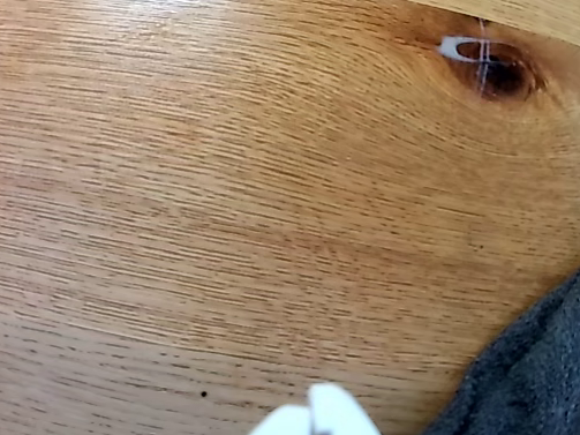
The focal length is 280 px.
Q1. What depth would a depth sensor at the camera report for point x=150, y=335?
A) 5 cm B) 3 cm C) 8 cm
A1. C

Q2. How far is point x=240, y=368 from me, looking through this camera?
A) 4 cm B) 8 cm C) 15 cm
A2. B

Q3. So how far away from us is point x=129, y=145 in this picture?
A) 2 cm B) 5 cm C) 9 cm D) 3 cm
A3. C

